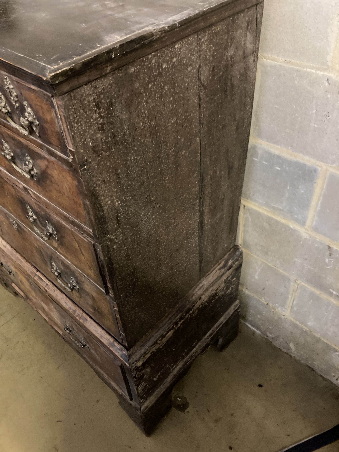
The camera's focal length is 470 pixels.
Depth reading at the concrete block at <280, 183>?
(A) 193 cm
(B) 115 cm
(C) 324 cm
(A)
